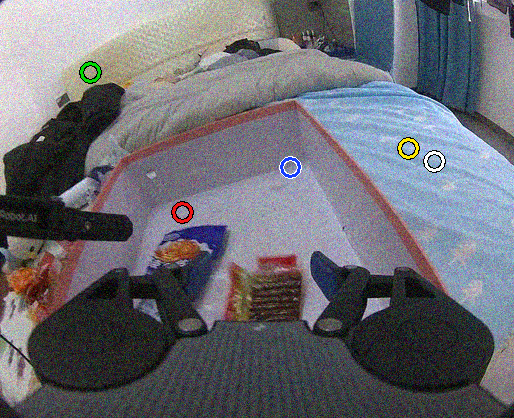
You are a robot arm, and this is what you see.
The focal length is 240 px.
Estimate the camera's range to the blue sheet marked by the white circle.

332 millimeters

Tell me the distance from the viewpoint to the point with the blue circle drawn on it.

404 millimeters

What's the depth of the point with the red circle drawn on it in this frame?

387 millimeters

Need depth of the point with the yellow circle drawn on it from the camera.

371 millimeters

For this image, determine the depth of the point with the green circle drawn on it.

1330 millimeters

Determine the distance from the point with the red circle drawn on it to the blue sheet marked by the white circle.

447 millimeters

